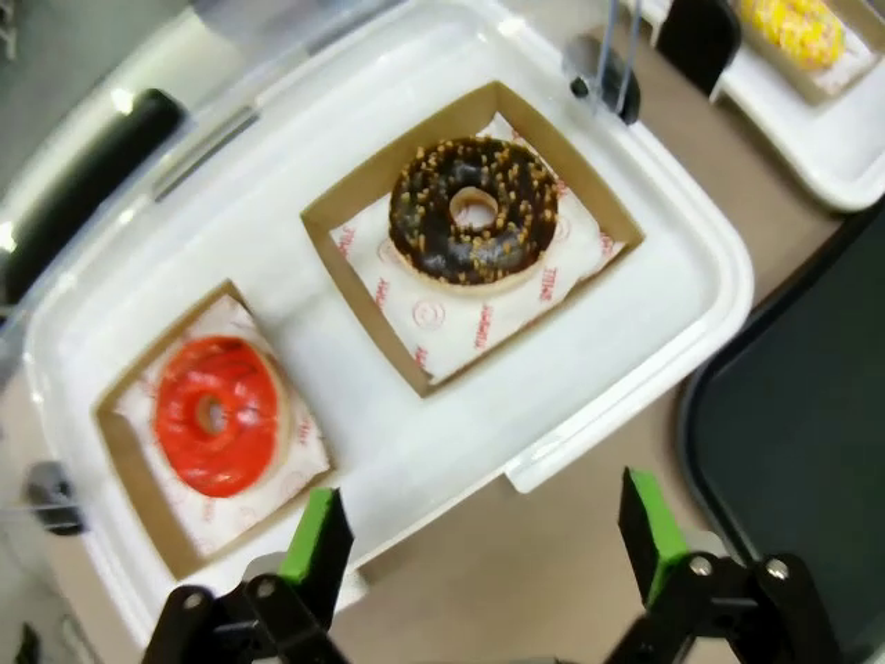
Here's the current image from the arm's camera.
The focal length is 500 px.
How far is the black tray at (781, 415) located from the nut donut at (495, 173) (cm)? Answer in a sentence. It comes to 21.9 cm.
Planning a pinch grasp on the nut donut at (495, 173): how wide is it (cm)? Answer in a sentence. It's about 8.8 cm across.
I'd like the distance from the camera to the nut donut at (495, 173). Measure in cm. Tell me briefly. 25.8 cm or so.
